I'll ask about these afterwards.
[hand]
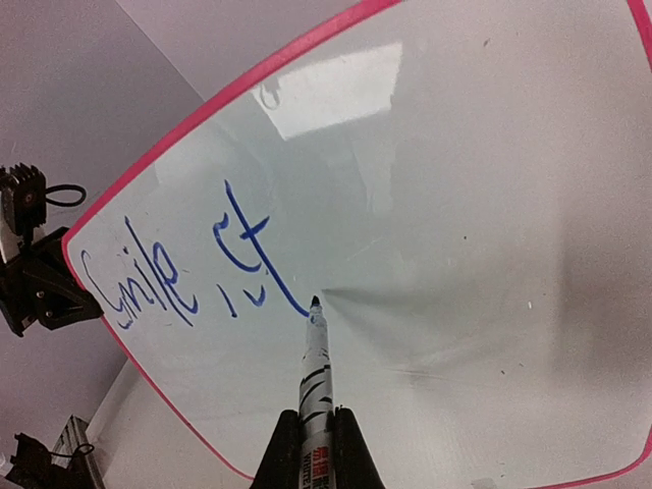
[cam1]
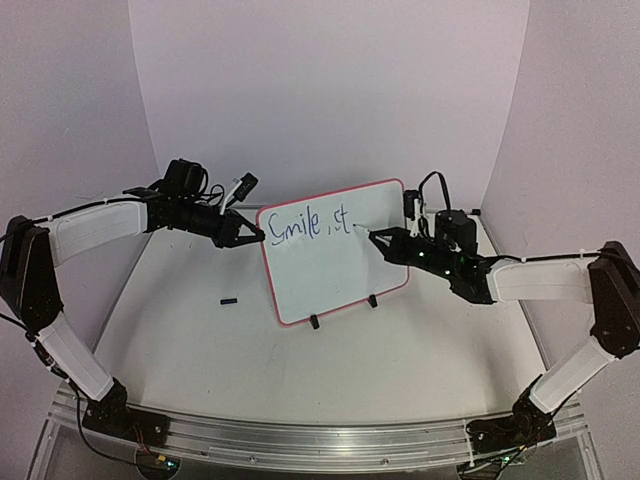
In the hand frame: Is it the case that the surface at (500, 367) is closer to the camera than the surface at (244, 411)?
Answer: yes
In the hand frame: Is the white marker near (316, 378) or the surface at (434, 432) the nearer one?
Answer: white marker near (316, 378)
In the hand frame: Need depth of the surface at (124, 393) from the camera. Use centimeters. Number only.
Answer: 56.8
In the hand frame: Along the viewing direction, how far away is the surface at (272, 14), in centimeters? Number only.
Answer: 49.0
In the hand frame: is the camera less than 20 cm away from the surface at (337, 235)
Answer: yes
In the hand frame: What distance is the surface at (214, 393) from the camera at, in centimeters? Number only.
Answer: 23.2
